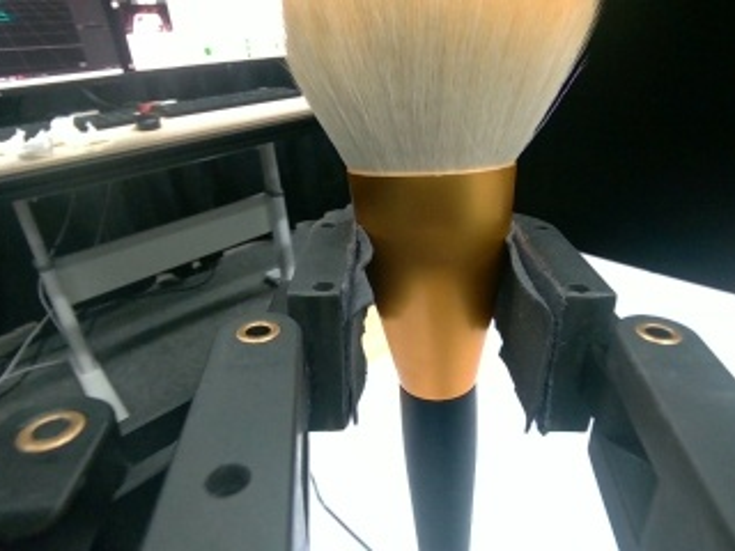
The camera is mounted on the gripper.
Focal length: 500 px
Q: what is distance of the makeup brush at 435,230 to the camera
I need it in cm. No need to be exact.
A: 9 centimetres.
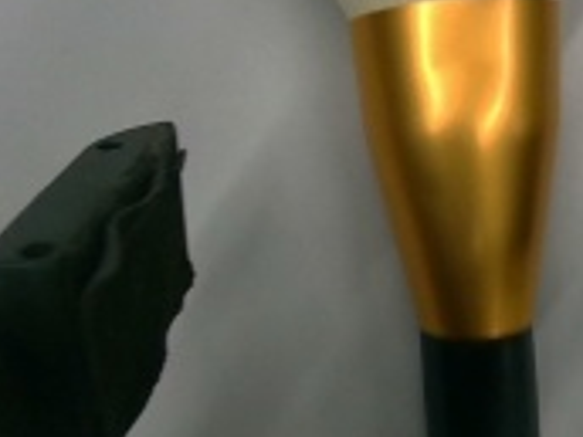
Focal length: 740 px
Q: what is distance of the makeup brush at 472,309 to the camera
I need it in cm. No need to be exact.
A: 10 centimetres.
